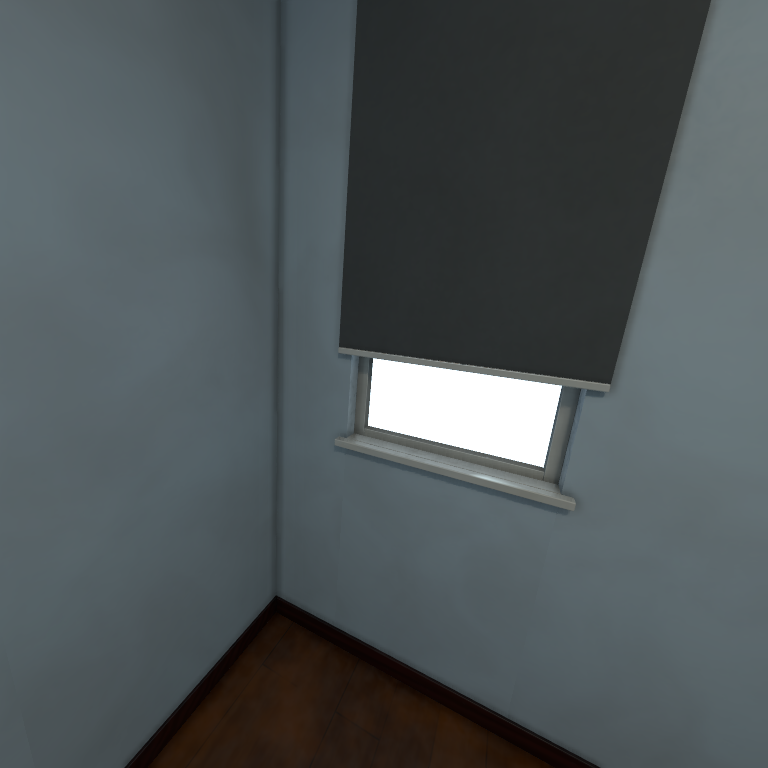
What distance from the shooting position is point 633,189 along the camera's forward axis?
0.618 meters

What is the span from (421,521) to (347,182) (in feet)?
3.479

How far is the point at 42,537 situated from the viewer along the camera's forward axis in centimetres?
56.8

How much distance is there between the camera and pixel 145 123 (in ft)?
2.000

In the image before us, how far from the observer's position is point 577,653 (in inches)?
33.13

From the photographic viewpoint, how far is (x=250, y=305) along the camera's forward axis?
927mm

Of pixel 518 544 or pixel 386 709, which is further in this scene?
pixel 386 709

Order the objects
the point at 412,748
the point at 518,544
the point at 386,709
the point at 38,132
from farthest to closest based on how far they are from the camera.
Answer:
the point at 386,709, the point at 412,748, the point at 518,544, the point at 38,132

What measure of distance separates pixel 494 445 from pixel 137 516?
966 millimetres

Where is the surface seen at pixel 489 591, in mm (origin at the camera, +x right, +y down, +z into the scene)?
(324, 637, 913)

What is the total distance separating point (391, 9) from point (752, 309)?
1.062m

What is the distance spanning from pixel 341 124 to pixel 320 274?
409 mm

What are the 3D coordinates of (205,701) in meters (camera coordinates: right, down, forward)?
(-0.599, 1.066, 0.999)

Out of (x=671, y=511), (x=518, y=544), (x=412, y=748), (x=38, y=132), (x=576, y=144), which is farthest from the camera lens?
(x=412, y=748)

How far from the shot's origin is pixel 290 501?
1.176 m

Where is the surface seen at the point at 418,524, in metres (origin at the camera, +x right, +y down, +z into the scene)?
(0.112, 0.458, 0.969)

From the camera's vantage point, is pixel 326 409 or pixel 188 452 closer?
pixel 188 452

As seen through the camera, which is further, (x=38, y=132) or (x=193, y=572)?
(x=193, y=572)

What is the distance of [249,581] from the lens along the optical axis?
1133 mm

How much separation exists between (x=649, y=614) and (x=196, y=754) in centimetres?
133.6

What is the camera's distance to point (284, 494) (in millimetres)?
1182

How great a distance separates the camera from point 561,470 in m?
0.823
